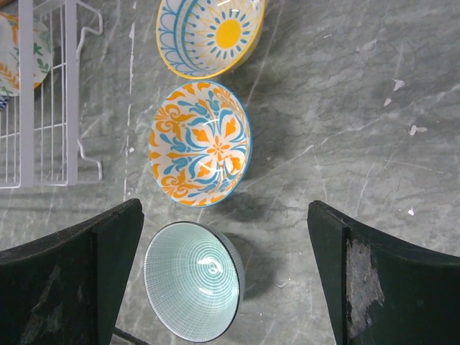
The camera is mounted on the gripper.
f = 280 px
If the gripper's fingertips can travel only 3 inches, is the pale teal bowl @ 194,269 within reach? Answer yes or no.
No.
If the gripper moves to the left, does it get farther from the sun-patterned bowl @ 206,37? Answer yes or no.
No.
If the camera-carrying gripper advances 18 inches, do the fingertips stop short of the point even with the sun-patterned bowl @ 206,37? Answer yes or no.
No.
